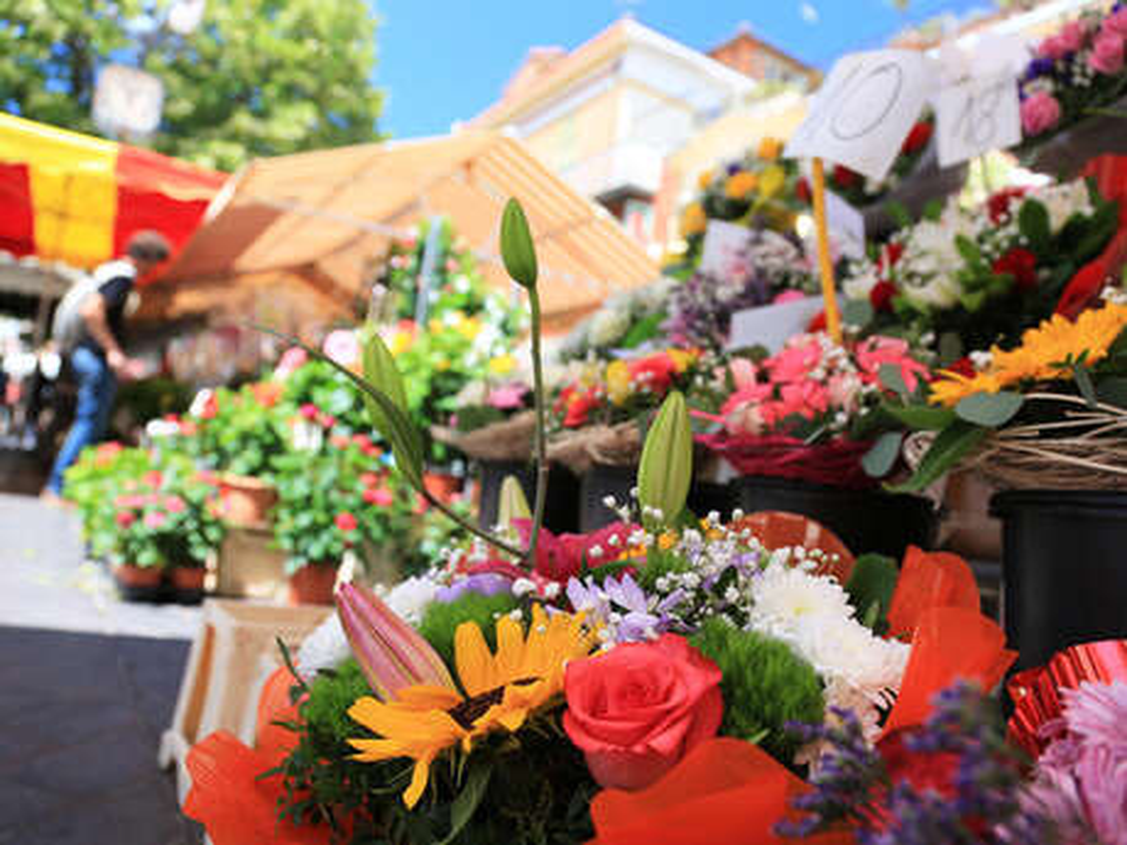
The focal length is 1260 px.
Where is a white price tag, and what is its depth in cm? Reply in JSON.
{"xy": [866, 111], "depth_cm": 119.5}
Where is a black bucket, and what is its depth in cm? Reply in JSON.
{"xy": [846, 513], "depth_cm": 112.8}
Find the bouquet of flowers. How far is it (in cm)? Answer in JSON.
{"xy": [981, 268], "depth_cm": 121.1}
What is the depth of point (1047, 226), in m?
1.23
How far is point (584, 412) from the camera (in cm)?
137.5
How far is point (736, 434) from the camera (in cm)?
112.8
